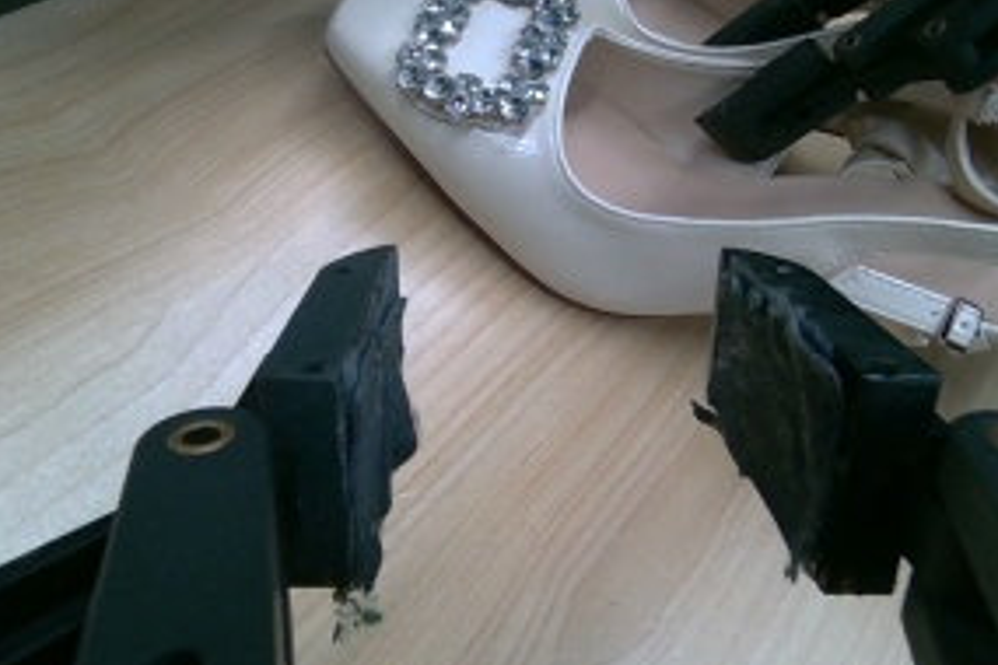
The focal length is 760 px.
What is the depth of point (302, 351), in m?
0.079
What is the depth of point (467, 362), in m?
0.210
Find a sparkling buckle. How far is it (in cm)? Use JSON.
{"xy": [453, 96], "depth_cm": 20.2}
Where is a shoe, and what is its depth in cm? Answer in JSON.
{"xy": [541, 159], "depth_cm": 20.0}
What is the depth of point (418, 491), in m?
0.190
